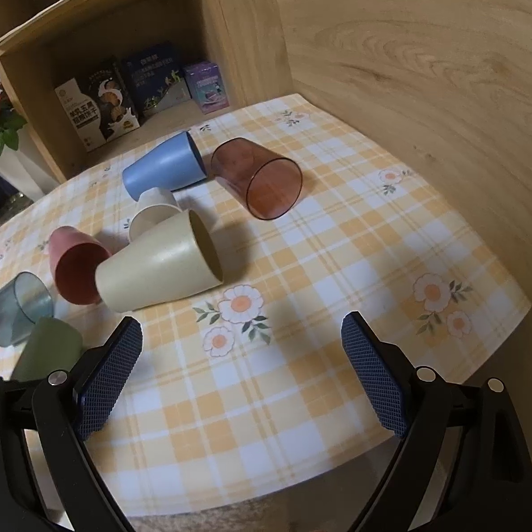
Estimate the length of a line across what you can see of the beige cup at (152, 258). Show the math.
Actual span ≈ 6.1 cm
Edge pixels: (143, 234), (168, 301)
Apparent span = √((168 − 143)² + (301 − 234)²) = 72 px
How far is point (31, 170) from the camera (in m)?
0.48
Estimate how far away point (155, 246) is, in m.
0.21
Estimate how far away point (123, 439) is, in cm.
17.4
